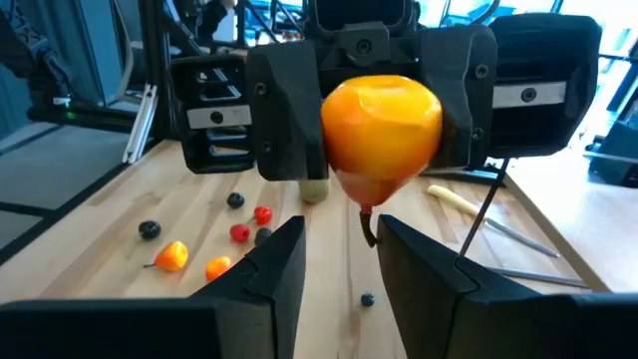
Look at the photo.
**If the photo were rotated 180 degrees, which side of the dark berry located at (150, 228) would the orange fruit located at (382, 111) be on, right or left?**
Left.

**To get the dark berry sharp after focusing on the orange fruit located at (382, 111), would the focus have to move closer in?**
No.

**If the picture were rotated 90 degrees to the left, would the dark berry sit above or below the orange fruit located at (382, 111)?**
Below.

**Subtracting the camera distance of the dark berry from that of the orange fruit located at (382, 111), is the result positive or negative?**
Negative.

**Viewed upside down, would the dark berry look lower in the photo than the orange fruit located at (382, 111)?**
No.

